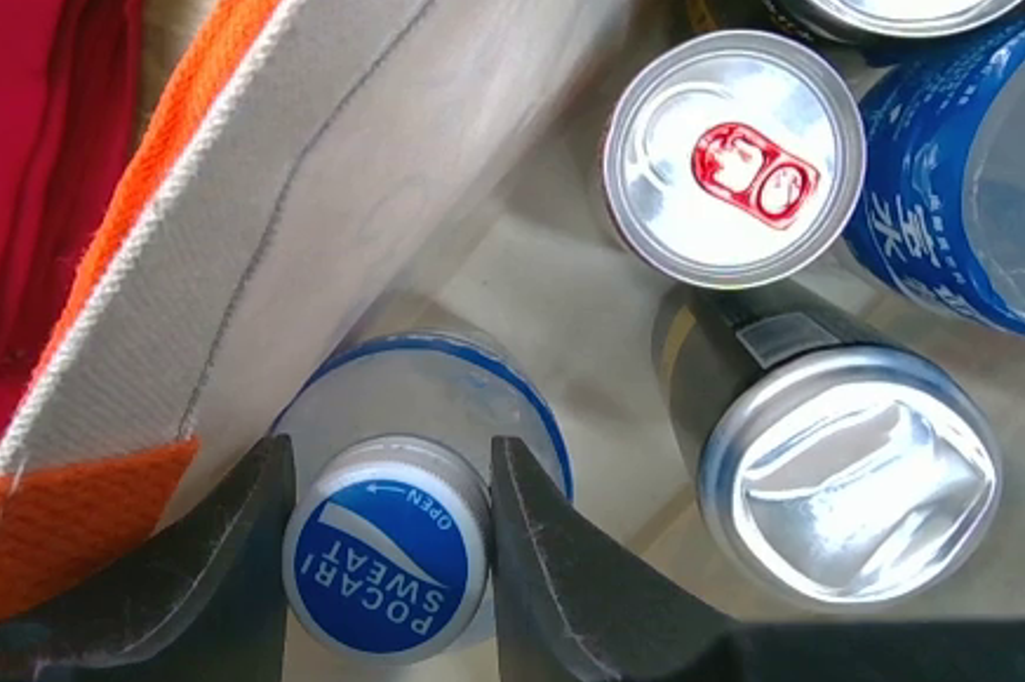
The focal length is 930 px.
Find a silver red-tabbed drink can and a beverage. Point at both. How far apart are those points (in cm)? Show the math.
Silver red-tabbed drink can: at (734, 156), depth ~ 18.6 cm
Beverage: at (842, 462), depth ~ 17.5 cm
Offset in the image plane ~ 6.3 cm
Depth offset = 18.6 - 17.5 = 1.1 cm
Total distance = sqrt(offset in the image plane**2 + depth offset**2) = sqrt(6.3**2 + 1.1**2) = 6.4 cm
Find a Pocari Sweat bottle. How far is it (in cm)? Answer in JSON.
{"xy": [1016, 208], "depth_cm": 14.8}
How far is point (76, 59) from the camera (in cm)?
31.1
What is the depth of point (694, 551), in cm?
32.4
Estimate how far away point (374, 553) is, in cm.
12.3
